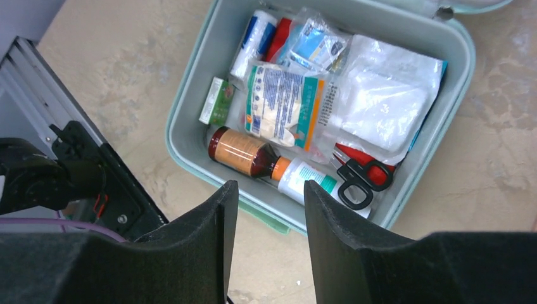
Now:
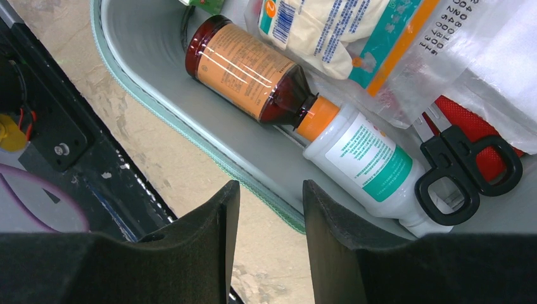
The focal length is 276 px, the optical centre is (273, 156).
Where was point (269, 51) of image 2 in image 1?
[251, 139]
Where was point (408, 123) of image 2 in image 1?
[327, 161]
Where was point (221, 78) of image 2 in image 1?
[228, 156]
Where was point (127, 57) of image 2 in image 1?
[179, 147]
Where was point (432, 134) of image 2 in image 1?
[341, 164]
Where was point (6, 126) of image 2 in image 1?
[86, 209]
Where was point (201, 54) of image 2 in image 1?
[215, 146]
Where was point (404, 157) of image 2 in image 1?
[330, 179]
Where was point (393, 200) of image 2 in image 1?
hidden
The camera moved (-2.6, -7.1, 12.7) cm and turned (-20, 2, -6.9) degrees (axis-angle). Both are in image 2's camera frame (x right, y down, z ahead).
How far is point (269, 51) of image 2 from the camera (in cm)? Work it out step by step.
In image 1: (251, 139)
Lens distortion: small
With the camera's turn undone = (251, 139) rotated by (20, -2, 6.9) degrees = (247, 32)
Shift in x = 247 − 269 = -22 px
Pixels from centre = 247 − 273 = -26 px
Depth = (focal length × move right − pixels from centre × move ahead) / shift = (276 × (-2.6) − (-26) × 12.7) / (-22) = (-717.6 − (-330.2)) / (-22) = -387.4 / (-22) = 17.6 cm
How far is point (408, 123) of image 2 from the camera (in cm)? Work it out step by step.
In image 1: (327, 161)
Lens distortion: small
With the camera's turn undone = (327, 161) rotated by (20, -2, 6.9) degrees = (325, 68)
Shift in x = 325 − 408 = -83 px
Pixels from centre = 325 − 273 = 52 px
Depth = (focal length × move right − pixels from centre × move ahead) / shift = (276 × (-2.6) − 52 × 12.7) / (-83) = (-717.6 − 660.4) / (-83) = -1378 / (-83) = 16.6 cm
